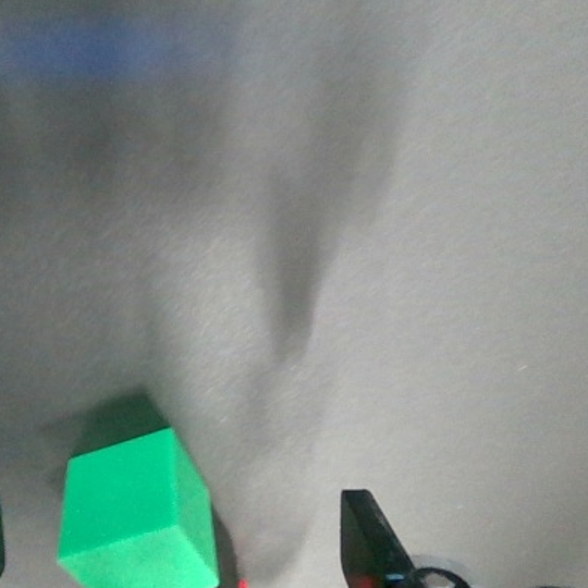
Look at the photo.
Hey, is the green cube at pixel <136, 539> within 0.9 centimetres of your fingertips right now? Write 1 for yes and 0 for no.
0
